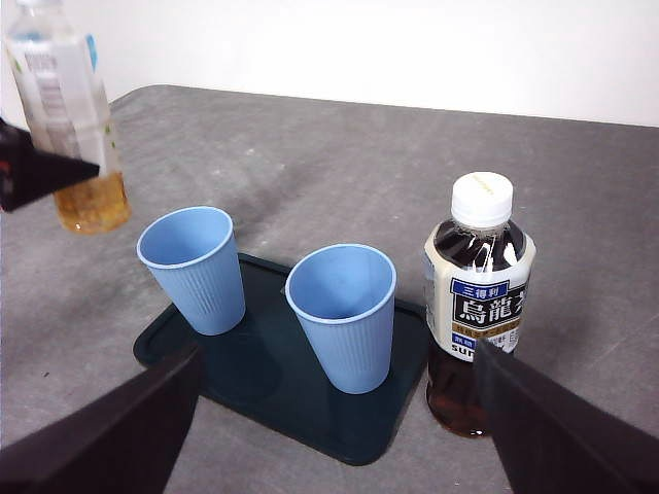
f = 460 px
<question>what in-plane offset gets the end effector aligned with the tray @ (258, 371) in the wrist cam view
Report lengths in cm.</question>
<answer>Left: 7.1 cm, then down: 18.4 cm</answer>
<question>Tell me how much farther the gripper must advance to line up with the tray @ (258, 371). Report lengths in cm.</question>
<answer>24.4 cm</answer>
